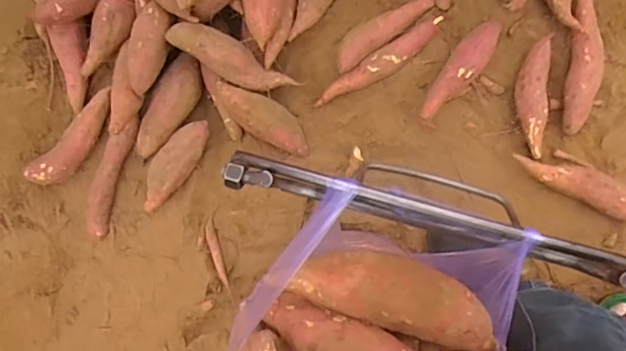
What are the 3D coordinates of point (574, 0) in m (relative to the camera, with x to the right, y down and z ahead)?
(0.524, -0.351, 1.002)

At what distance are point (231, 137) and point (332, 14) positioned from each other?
31.9cm

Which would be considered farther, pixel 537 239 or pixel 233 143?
pixel 233 143

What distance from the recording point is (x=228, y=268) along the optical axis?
1.020 m

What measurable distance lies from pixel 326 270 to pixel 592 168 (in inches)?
30.97

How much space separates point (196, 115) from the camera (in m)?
1.038

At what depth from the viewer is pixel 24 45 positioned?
1053 millimetres

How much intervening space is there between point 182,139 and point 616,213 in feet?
2.769

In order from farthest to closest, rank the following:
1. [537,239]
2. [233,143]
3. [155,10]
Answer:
[233,143] > [155,10] > [537,239]

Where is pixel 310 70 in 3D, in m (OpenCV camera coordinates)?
(-0.004, -0.212, 1.011)

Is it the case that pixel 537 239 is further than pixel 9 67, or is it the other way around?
pixel 9 67

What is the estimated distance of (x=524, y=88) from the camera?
0.960 metres

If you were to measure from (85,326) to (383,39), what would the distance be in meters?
0.856

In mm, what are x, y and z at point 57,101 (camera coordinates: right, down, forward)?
(-554, -161, 1089)

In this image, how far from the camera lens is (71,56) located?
1.041 metres

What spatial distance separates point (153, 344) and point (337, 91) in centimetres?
64.3

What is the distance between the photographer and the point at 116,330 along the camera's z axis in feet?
3.481

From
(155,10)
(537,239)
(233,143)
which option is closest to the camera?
(537,239)

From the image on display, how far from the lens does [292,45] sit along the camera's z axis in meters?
0.995

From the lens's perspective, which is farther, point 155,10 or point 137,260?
point 137,260

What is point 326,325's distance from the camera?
40.9 centimetres

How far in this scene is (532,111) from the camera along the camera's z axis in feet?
3.135

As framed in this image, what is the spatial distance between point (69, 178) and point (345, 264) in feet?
2.743
